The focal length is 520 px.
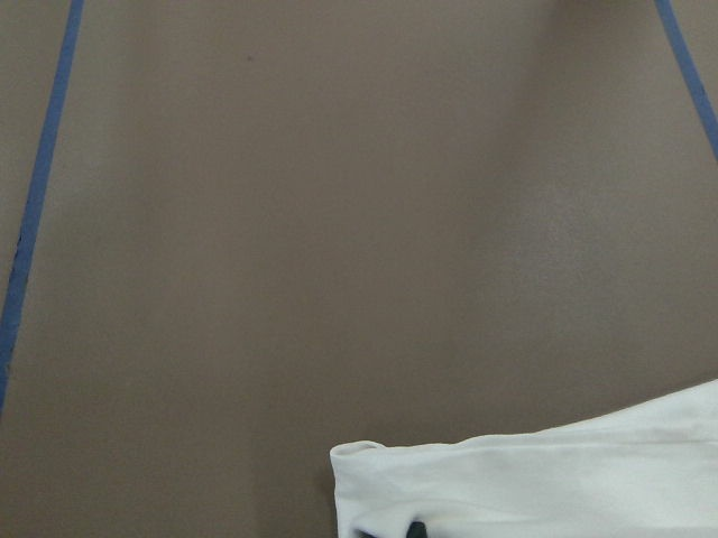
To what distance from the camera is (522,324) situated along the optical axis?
0.806 ft

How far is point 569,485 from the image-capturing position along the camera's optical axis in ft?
0.699

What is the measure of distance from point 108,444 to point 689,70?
365 mm

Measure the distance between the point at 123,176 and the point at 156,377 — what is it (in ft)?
0.378

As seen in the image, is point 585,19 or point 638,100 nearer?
point 638,100

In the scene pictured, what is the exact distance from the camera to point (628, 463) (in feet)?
0.710

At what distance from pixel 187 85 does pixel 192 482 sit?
21.9 cm

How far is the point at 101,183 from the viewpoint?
0.936ft

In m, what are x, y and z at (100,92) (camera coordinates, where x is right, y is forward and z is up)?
(-0.153, 0.308, 0.106)

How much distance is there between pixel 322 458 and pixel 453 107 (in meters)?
0.199

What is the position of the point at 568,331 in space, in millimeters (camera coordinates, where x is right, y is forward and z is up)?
(97, 243, -28)

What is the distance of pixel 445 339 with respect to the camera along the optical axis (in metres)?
0.244

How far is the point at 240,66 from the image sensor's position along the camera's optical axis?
1.021ft

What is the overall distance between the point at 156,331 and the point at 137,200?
7.6 cm

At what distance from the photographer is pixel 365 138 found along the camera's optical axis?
28.8cm

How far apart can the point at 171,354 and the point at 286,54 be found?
7.42 inches

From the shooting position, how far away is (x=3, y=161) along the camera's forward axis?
292mm

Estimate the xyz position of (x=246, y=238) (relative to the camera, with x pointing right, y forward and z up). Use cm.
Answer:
(-5.8, 26.8, 1.7)

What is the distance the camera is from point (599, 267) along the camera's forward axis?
25.5 cm

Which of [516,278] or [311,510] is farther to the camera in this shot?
[516,278]

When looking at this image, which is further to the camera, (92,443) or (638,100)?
(638,100)

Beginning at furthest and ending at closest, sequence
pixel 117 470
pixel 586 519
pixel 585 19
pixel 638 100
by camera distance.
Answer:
pixel 585 19, pixel 638 100, pixel 117 470, pixel 586 519

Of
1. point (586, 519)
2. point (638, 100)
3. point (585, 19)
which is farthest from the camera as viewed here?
point (585, 19)
